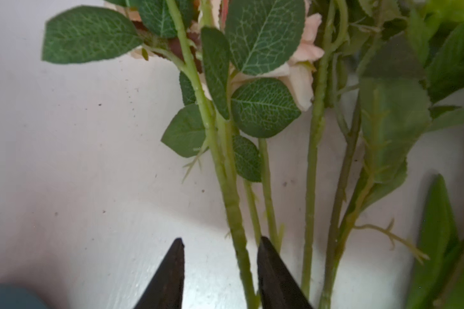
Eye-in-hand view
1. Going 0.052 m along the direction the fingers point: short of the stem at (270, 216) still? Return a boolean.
false
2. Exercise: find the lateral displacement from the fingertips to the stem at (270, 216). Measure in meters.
Something like 0.031 m to the right.
